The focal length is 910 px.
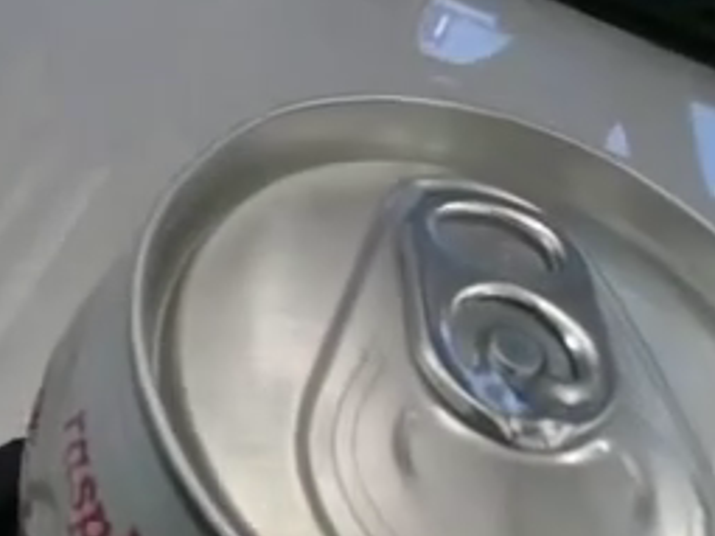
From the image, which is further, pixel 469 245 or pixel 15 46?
pixel 15 46

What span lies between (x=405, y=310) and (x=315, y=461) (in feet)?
0.055

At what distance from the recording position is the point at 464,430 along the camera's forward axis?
7.0 centimetres

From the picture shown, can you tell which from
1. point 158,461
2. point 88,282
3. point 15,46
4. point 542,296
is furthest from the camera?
point 15,46

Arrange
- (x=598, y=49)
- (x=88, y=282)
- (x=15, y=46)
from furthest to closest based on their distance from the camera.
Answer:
(x=598, y=49) > (x=15, y=46) > (x=88, y=282)

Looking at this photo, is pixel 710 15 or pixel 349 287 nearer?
pixel 349 287

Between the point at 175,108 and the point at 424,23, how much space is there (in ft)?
0.408

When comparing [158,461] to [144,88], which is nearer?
[158,461]

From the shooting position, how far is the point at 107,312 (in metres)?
0.068

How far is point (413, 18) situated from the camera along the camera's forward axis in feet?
1.165

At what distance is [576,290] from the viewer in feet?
0.276

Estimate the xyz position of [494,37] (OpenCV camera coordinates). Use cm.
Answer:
(5.1, -8.8, 36.7)

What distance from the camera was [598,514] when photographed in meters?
0.070

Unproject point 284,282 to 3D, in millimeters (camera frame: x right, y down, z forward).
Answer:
(-6, 1, 75)

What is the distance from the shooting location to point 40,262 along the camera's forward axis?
21.2 centimetres

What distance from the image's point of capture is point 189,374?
6.6 cm

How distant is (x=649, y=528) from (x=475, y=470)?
0.048 ft

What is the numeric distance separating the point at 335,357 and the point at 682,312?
0.036 metres

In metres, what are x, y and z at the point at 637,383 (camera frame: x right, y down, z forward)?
(0.023, 0.010, 0.080)

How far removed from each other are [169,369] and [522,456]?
0.027 meters

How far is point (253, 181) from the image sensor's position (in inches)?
3.17

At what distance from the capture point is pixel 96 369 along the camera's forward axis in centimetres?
6.7
